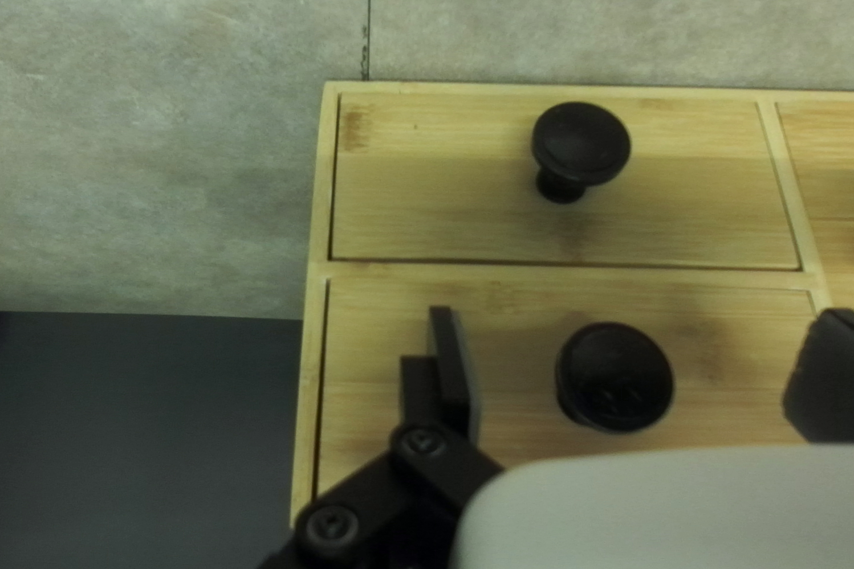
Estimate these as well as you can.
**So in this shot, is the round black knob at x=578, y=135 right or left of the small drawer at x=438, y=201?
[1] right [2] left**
[1]

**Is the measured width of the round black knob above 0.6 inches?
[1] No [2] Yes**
[2]

